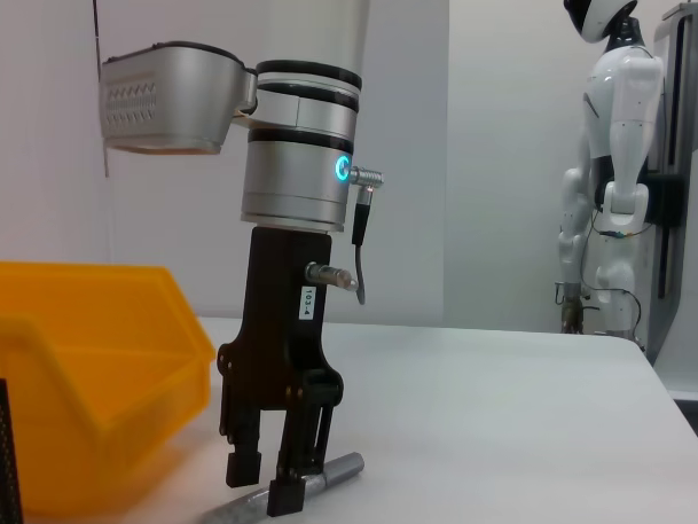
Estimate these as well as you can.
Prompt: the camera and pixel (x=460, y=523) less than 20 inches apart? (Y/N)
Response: Y

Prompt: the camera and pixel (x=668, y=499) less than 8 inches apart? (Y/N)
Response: N

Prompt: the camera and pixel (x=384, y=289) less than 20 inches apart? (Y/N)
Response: N

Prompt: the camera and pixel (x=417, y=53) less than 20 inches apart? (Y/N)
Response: N

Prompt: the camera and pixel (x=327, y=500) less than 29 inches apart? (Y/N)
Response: Y

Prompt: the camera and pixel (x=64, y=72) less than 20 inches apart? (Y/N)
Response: N

